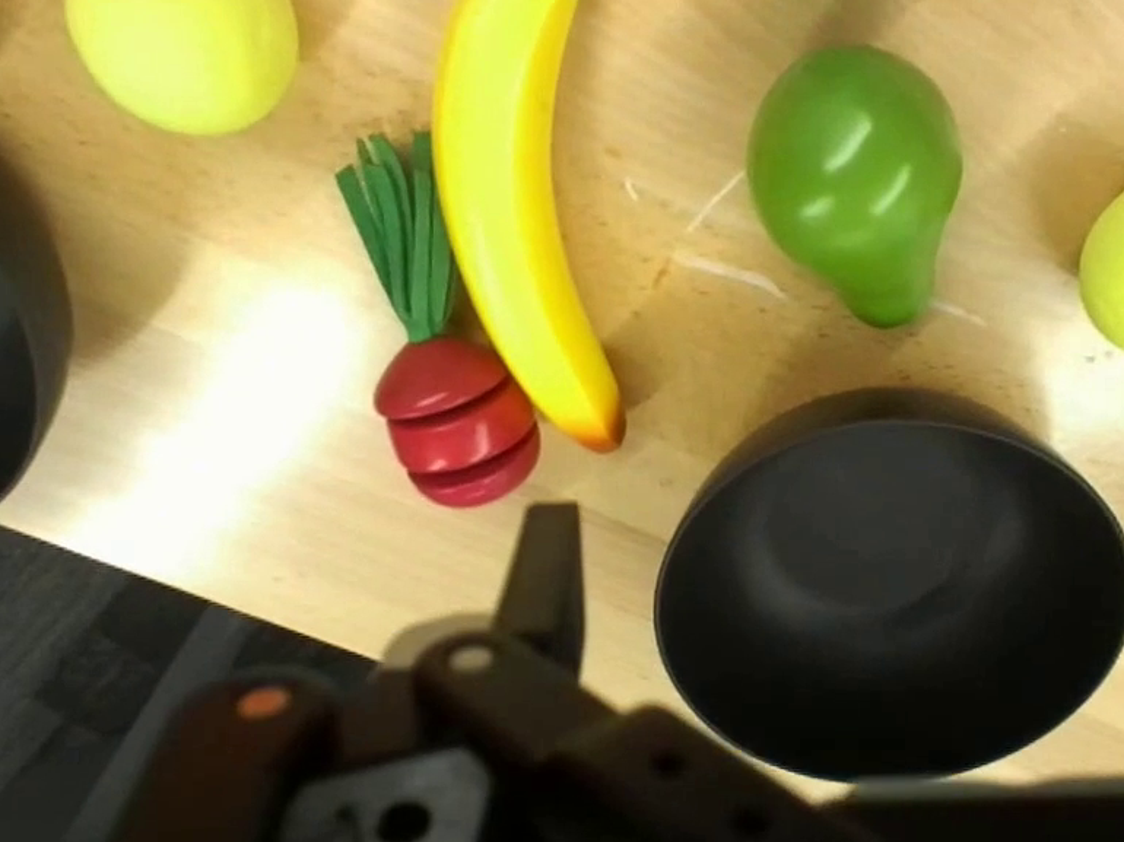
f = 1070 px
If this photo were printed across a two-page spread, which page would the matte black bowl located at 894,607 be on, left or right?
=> right
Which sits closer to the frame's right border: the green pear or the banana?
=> the green pear
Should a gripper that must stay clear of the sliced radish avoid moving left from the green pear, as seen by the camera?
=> yes
